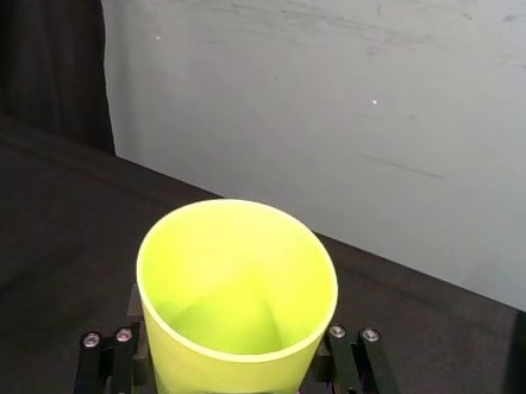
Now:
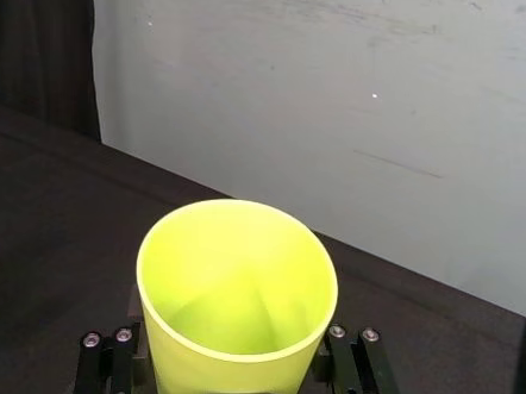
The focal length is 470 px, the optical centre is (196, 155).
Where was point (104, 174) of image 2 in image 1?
[121, 186]
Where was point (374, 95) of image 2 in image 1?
[374, 102]
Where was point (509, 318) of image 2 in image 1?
[502, 310]
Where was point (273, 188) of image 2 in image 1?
[281, 192]
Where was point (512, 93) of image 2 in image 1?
[505, 97]
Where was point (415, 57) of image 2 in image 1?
[412, 65]
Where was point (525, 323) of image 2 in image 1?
[516, 314]
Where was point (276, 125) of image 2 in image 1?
[282, 132]
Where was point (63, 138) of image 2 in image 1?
[81, 153]
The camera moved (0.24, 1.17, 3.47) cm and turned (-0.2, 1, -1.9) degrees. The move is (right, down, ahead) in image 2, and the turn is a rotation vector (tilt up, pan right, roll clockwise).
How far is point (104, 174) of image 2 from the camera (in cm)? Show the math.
Same point in image 1: (121, 186)
Lens distortion: small
Without the rotation = (121, 186) rotated by (0.2, -1, 1.9) degrees = (112, 182)
Parallax in x = 112 − 104 = 8 px, too small to triangulate
Estimated depth ≈ 53.5 cm
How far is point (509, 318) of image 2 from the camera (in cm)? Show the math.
Same point in image 1: (502, 310)
Lens distortion: small
Without the rotation = (502, 310) rotated by (0.2, -1, 1.9) degrees = (485, 316)
Parallax in x = 485 − 509 = -24 px
Pixels from centre = 485 − 196 = 289 px
Depth = (focal length × move right − pixels from centre × move ahead) ÷ parallax = (470 × 0.24 − 289 × 3.47) ÷ (-24) = (112.8 − 1002.83) ÷ (-24) = -890.03 ÷ (-24) = 37.1 cm
